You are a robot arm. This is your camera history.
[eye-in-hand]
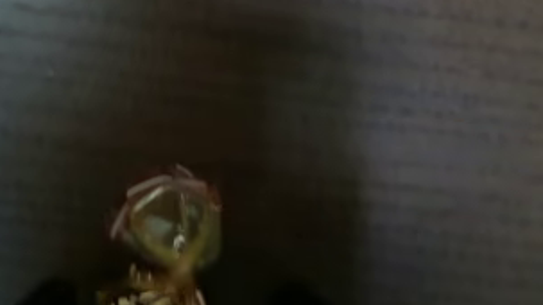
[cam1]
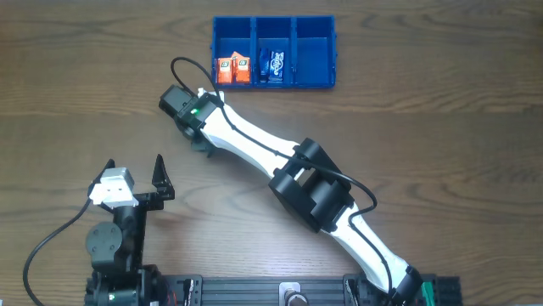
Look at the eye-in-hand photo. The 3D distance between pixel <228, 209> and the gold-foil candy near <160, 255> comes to 18 millimeters.
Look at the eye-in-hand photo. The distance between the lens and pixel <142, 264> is 88 millimeters.
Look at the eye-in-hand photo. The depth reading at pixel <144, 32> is 89 millimeters.
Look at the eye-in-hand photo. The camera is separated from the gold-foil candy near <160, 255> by 85 millimeters.
